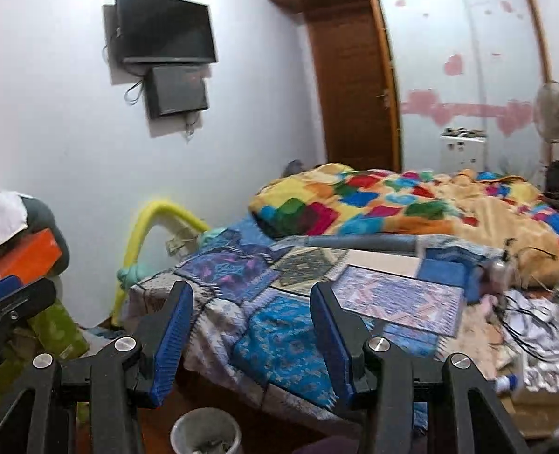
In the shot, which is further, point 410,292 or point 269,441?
point 269,441

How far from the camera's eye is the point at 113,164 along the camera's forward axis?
114.8cm

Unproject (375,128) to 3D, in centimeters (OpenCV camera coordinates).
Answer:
(102.6, -102.0, 279.9)

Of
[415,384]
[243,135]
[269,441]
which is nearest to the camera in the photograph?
[415,384]

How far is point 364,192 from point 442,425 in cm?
117.9

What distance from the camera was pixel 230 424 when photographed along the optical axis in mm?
620

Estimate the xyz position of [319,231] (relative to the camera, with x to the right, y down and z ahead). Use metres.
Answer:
(0.143, 0.016, 1.020)

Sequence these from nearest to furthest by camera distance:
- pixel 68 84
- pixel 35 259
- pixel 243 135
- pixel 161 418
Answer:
pixel 35 259 < pixel 161 418 < pixel 68 84 < pixel 243 135

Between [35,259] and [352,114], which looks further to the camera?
[352,114]

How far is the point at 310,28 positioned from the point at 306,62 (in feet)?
1.367

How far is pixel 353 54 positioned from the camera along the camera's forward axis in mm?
2546

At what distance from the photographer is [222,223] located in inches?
74.16

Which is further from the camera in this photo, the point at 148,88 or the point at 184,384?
the point at 148,88

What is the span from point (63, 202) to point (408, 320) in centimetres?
126.2

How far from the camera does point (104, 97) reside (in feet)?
3.427

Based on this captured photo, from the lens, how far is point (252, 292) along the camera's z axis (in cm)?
69.5

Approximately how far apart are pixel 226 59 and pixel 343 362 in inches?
82.18

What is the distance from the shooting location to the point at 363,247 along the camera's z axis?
2.886 ft

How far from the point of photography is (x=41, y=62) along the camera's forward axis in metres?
0.723

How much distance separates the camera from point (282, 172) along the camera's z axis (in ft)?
8.309

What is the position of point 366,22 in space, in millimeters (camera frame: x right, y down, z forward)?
(952, -2058, 2302)

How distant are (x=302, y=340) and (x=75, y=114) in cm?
121.4

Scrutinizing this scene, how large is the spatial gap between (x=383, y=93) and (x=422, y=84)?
0.738m
